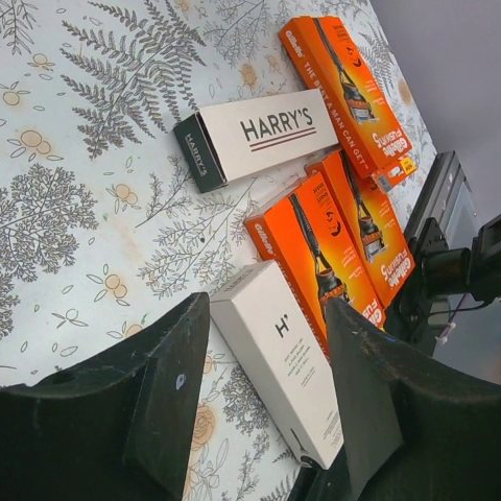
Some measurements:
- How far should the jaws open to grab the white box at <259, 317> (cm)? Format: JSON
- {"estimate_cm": 6.2}
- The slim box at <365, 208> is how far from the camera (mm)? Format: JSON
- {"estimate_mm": 453}
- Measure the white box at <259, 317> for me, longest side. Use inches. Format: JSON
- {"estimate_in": 6.7}
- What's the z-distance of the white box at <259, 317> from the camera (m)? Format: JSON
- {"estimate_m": 0.297}
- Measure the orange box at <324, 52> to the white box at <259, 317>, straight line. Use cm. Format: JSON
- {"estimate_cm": 29.3}
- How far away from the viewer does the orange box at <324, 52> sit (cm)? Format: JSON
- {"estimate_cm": 42.4}
